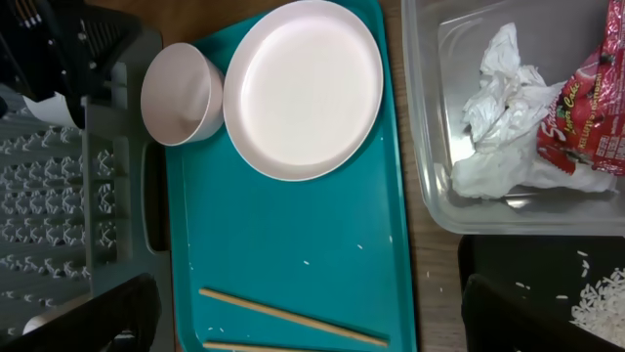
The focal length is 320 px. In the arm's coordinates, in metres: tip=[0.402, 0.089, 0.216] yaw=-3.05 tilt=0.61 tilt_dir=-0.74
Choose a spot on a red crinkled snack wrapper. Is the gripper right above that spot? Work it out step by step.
Red crinkled snack wrapper: at (586, 116)
Spot straight below the gripper: (412, 214)
Error right in the image ≈ 0.116 m
Error up in the image ≈ 0.075 m
Image right, in the arm's axes = (cos(yaw), sin(yaw)) = (cos(-3.05), sin(-3.05)) = (-0.996, -0.091)
Image up, in the arm's axes = (-sin(yaw), cos(yaw)) = (0.091, -0.996)
Move = error right × image right + error up × image up = 0.116 × (-0.996, -0.091) + 0.075 × (0.091, -0.996) = (-0.109, -0.085) m
Target = tip + move = (0.402, 0.089) + (-0.109, -0.085) = (0.293, 0.004) m
Distance to move = √((-0.109)² + (-0.085)²) = 0.138 m
Lined up (within 0.02 m)? 0.138 ≥ 0.02, so no
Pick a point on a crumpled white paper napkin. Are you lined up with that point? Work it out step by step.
Crumpled white paper napkin: at (498, 108)
Spot straight below the gripper: (412, 214)
Error right in the image ≈ 0.065 m
Error up in the image ≈ 0.081 m
Image right, in the arm's axes = (cos(yaw), sin(yaw)) = (cos(-3.05), sin(-3.05)) = (-0.996, -0.091)
Image up, in the arm's axes = (-sin(yaw), cos(yaw)) = (0.091, -0.996)
Move = error right × image right + error up × image up = 0.065 × (-0.996, -0.091) + 0.081 × (0.091, -0.996) = (-0.057, -0.087) m
Target = tip + move = (0.402, 0.089) + (-0.057, -0.087) = (0.345, 0.002) m
Distance to move = √((-0.057)² + (-0.087)²) = 0.104 m
Lined up (within 0.02 m)? 0.104 ≥ 0.02, so no
